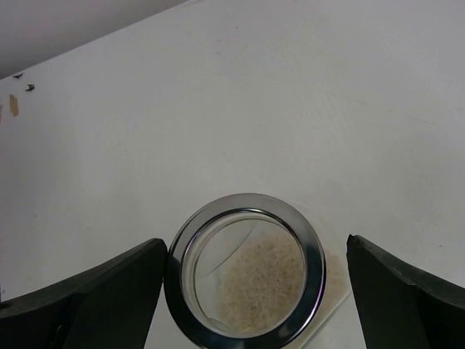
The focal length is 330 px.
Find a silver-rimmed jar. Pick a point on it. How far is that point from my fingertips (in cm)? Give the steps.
Where the fingertips would meet: at (255, 244), depth ≈ 14.9 cm
Silver-rimmed jar: at (212, 234), depth ≈ 14.7 cm
Ahead = object depth - fingertip depth = 14.7 - 14.9 = -0.2 cm
Right of the fingertips ≈ -1.9 cm
Down from the fingertips ≈ -0.5 cm
Distance = √(ahead² + right² + down²) = √((-0.2)² + (-1.9)² + (-0.5)²) = 2.0 cm
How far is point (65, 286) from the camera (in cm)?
9.1
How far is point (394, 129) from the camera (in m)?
0.261
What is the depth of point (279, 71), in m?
0.300
